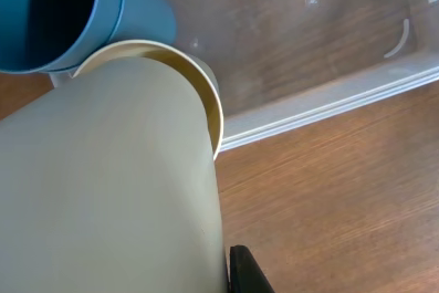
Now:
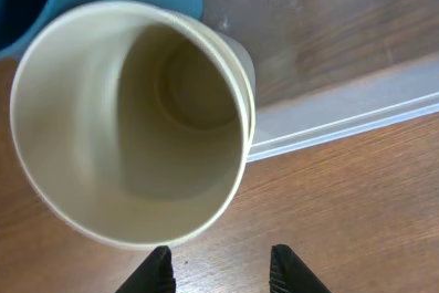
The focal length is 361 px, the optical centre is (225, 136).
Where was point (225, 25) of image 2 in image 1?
[195, 45]
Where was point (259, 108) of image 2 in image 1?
[226, 118]
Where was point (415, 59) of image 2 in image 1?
[354, 72]
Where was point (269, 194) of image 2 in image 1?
[236, 196]
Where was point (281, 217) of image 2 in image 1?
[248, 217]
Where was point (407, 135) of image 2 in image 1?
[353, 138]
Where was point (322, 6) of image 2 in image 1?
[277, 29]
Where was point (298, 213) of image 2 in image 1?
[263, 213]
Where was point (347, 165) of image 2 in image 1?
[304, 166]
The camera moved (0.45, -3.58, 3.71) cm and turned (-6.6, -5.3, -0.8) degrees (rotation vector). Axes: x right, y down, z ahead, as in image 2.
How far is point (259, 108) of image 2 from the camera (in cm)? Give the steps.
In image 1: (226, 118)
Lens distortion: small
With the camera's turn undone = (226, 118) rotated by (6.6, 5.3, 0.8) degrees = (260, 76)
Disparity in y = 76 - 108 = -32 px
Pixels from centre = 76 - 136 = -60 px
Depth = (focal length · move down - pixels from centre · move ahead) / disparity = (361 · (-3.58) - (-60) · 3.71) / (-32) = (-1292.38 - (-222.6)) / (-32) = -1069.78 / (-32) = 33.4 cm
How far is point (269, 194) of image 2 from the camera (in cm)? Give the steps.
In image 1: (236, 196)
Lens distortion: small
With the camera's turn undone = (236, 196) rotated by (6.6, 5.3, 0.8) degrees = (269, 155)
Disparity in y = 155 - 194 = -39 px
Pixels from centre = 155 - 136 = 19 px
Depth = (focal length · move down - pixels from centre · move ahead) / disparity = (361 · (-3.58) - 19 · 3.71) / (-39) = (-1292.38 - 70.49) / (-39) = -1362.87 / (-39) = 34.9 cm
